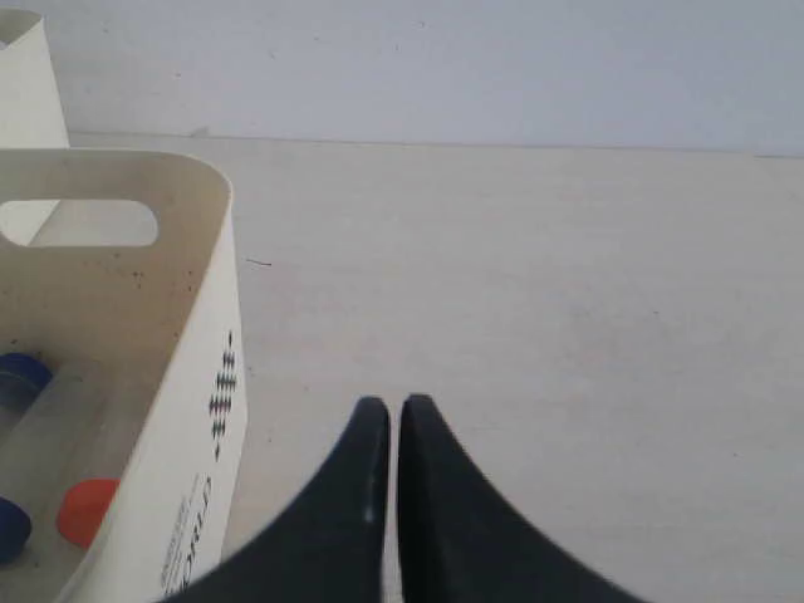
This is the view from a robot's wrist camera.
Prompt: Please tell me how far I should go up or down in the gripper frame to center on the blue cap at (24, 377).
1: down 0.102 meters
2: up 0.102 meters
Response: 1

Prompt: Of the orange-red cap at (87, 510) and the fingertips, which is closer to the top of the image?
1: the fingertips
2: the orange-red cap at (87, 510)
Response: 1

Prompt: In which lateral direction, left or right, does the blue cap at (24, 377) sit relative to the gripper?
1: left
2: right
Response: 1

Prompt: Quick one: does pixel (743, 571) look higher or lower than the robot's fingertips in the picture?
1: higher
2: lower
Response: 2

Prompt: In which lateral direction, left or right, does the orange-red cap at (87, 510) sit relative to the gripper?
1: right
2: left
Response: 2

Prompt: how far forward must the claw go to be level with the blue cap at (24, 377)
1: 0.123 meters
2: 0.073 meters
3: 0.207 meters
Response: 3

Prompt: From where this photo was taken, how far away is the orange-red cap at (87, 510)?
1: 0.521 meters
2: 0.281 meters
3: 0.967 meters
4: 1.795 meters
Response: 2

